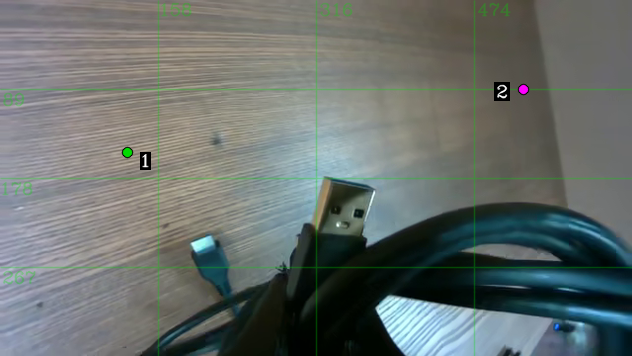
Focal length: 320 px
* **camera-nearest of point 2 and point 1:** point 1
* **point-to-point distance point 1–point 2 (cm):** 69.5
